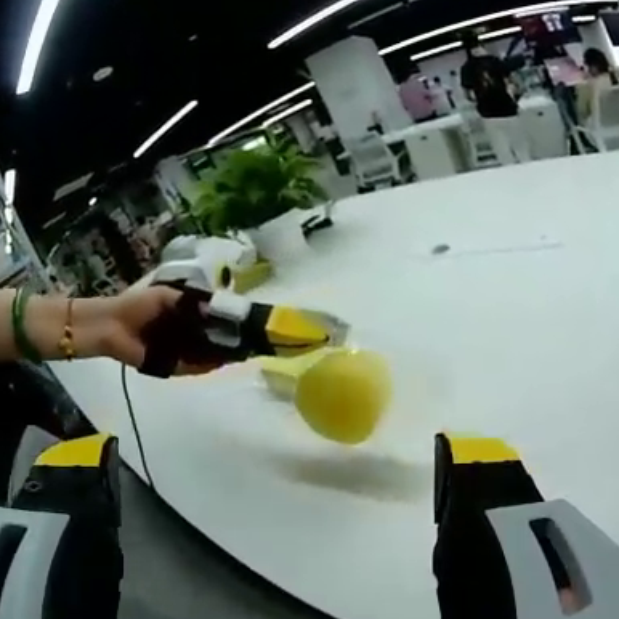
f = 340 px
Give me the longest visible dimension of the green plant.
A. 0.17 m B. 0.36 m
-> B. 0.36 m
